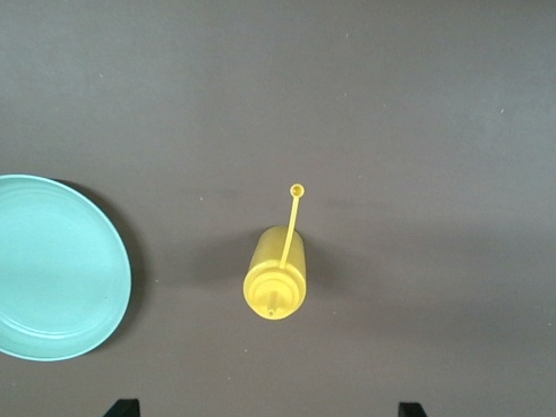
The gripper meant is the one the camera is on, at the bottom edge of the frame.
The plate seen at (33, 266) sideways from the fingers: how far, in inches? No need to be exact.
Left by 11 in
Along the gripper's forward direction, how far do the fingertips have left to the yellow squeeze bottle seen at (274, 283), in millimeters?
160 mm
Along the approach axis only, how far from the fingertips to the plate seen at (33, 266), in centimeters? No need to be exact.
31 cm
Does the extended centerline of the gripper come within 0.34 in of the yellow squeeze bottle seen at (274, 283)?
No
